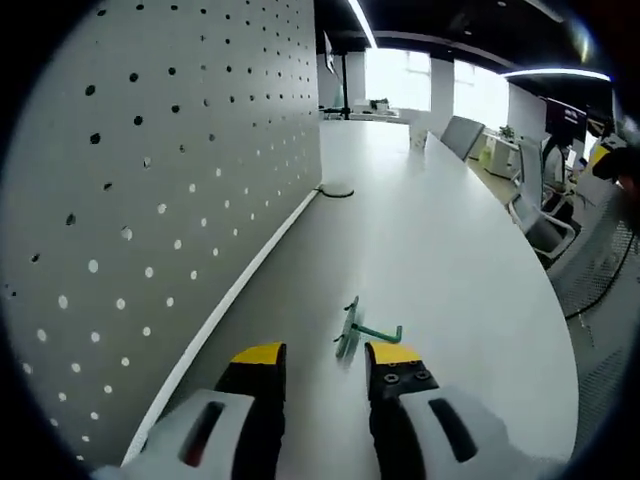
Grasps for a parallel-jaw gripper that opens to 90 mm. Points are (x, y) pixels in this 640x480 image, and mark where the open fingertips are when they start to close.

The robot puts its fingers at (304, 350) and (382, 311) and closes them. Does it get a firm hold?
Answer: Yes

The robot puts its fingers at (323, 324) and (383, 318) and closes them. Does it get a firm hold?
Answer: Yes

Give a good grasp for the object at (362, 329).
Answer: [[348, 300], [365, 355]]

